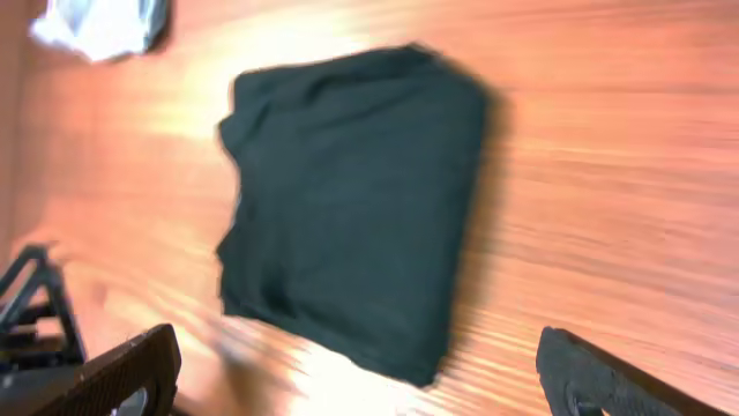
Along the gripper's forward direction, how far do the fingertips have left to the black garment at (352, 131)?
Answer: 9.8 inches more.
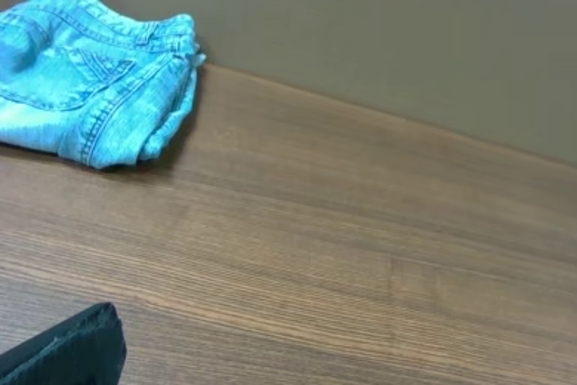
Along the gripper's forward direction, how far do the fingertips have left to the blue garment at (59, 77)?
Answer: 13.2 inches more.
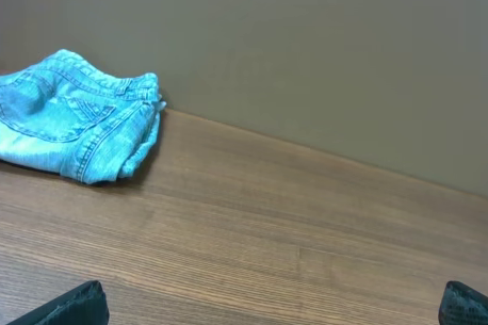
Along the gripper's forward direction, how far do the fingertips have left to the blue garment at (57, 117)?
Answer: 13.3 inches more.
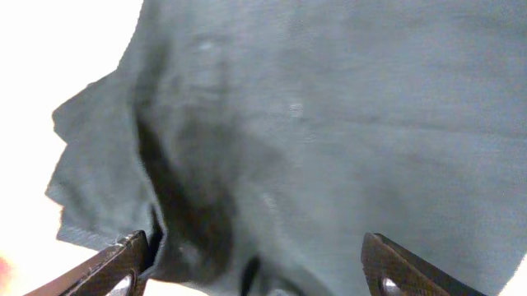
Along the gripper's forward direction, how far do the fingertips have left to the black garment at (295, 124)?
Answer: 3.4 inches more.
